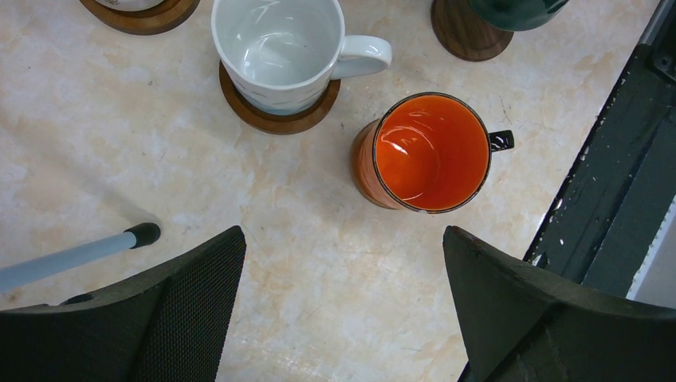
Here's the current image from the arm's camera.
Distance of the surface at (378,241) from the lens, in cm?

33.3 centimeters

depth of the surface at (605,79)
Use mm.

373 millimeters

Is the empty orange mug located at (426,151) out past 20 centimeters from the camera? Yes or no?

yes

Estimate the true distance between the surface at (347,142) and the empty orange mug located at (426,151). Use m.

0.077 meters

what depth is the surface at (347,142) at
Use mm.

331 millimeters

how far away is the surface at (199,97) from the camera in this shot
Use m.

0.312 meters

